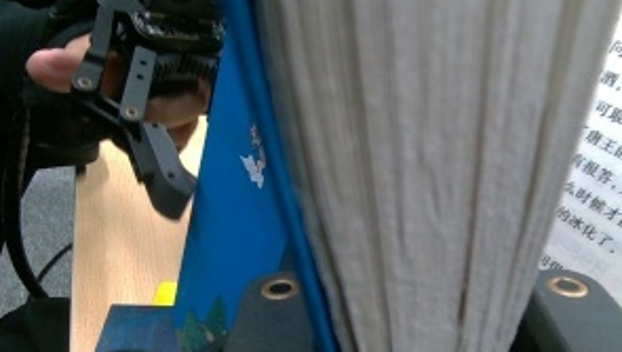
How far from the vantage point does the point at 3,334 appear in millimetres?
363

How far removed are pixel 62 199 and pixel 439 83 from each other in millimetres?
1448

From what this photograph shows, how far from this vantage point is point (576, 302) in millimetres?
66

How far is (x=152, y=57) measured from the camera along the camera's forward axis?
23.5 centimetres

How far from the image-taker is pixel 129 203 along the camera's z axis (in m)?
0.440

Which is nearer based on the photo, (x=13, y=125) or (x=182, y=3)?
(x=182, y=3)

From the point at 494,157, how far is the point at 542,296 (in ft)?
0.109

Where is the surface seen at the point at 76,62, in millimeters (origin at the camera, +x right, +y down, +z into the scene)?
(-121, -59, 252)

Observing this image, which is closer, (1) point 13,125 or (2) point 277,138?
(2) point 277,138

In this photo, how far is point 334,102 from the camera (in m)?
0.046

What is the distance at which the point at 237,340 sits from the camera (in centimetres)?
6.6

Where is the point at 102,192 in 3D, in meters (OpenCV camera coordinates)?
(-0.190, 0.016, 0.444)

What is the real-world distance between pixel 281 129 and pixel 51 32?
11.76 inches

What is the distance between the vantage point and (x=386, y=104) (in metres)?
0.046

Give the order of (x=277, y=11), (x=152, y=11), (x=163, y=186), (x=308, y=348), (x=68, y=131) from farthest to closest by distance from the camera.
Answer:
(x=68, y=131)
(x=152, y=11)
(x=163, y=186)
(x=308, y=348)
(x=277, y=11)

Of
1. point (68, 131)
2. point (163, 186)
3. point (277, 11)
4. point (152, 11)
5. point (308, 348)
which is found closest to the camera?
point (277, 11)

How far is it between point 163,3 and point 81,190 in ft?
0.845

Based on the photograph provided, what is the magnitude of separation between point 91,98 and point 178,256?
0.670ft

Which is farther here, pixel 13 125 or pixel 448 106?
pixel 13 125

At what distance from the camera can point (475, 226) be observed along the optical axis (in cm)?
5.3

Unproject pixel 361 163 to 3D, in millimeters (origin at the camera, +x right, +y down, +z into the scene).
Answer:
(5, -1, 49)

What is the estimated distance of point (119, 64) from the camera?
241 mm

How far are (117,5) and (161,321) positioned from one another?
0.162 metres
